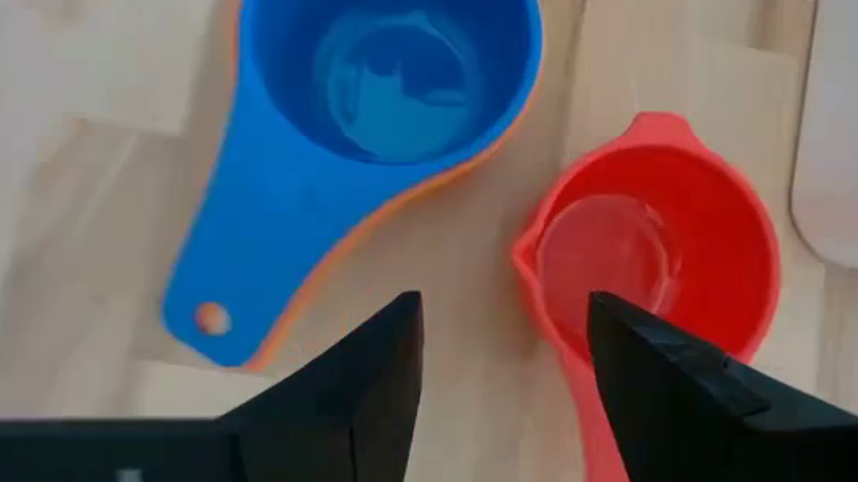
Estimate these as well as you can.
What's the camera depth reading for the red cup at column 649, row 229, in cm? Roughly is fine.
From the lens, the red cup at column 649, row 229 is about 19 centimetres away.
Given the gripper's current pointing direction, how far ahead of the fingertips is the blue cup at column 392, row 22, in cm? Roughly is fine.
Only counting the approach direction, the blue cup at column 392, row 22 is forward of the fingertip plane by 9 centimetres.
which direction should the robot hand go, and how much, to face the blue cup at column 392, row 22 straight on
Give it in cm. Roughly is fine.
Centering the claw on the blue cup at column 392, row 22 means moving it 3 centimetres to the left and 6 centimetres up.
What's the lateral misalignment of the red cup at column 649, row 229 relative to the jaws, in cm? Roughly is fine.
The lateral move that lines the hand up with the red cup at column 649, row 229 is 6 centimetres to the right.
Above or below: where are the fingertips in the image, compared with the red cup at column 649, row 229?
In the image, the fingertips are below the red cup at column 649, row 229.
